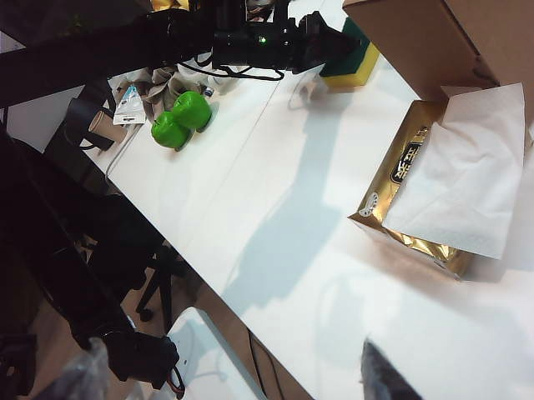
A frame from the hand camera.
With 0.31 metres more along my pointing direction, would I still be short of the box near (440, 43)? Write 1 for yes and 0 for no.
0
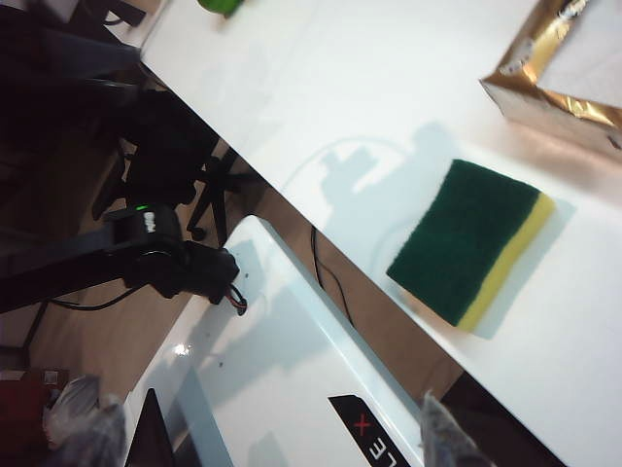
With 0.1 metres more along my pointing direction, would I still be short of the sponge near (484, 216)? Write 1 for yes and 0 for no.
1
